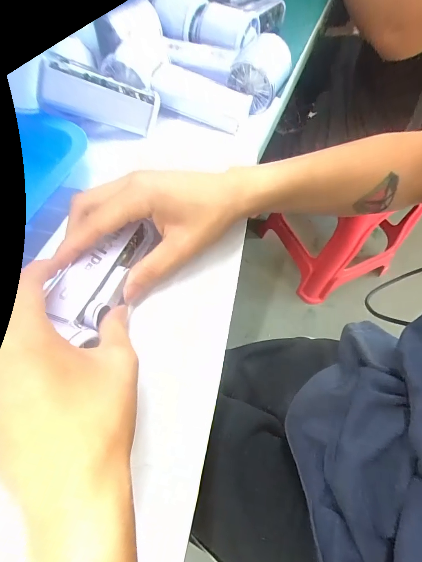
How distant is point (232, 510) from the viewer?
311 millimetres

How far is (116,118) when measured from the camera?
0.30 metres

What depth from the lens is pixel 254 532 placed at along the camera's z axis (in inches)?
11.82

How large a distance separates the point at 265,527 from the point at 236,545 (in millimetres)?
31

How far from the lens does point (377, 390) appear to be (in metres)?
0.30

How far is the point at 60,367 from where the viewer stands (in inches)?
5.69

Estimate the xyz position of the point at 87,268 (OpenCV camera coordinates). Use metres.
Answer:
(-0.086, -0.009, 0.221)

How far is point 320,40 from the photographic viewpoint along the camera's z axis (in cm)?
47.8

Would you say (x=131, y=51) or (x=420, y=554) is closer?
(x=420, y=554)

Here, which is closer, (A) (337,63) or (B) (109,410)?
(B) (109,410)

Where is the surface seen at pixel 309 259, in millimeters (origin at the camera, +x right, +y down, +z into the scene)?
(297, -64, 954)

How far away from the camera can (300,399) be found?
31.3cm

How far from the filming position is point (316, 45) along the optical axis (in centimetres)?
49.0

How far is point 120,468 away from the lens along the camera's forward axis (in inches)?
5.61

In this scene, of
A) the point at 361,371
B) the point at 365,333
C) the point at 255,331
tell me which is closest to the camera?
the point at 361,371

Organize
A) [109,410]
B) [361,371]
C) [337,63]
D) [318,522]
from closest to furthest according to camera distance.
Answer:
[109,410] < [318,522] < [361,371] < [337,63]

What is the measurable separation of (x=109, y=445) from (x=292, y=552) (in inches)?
10.03

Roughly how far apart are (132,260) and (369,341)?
0.28 metres

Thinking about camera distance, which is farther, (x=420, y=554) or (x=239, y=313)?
(x=239, y=313)

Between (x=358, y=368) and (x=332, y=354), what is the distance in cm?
7.2

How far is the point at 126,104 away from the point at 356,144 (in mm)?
215

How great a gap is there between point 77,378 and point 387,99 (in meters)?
0.63

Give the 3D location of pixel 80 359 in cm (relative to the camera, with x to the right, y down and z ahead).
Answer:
(-6.4, 3.8, 15.6)
